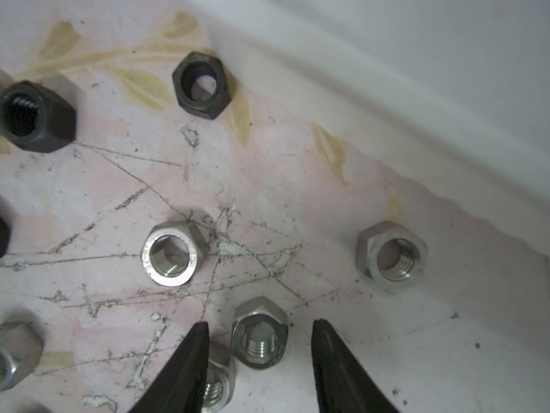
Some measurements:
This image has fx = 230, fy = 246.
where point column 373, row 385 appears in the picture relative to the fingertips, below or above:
below
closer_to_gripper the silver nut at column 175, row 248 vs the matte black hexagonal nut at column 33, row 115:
silver nut
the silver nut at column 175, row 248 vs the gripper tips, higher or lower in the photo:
higher
